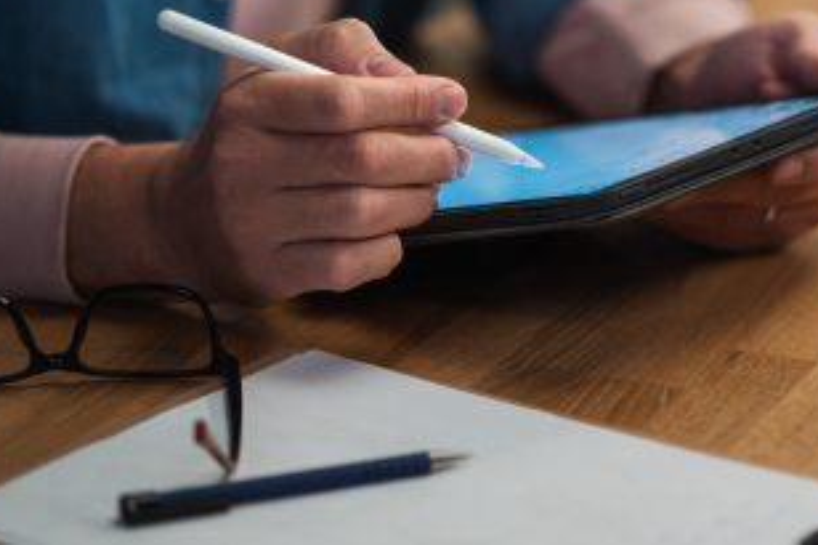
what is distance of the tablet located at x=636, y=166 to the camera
113.5 centimeters.
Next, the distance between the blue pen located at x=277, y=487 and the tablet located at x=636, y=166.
21.8 centimeters.
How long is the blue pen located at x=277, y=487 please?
12.9 centimeters.
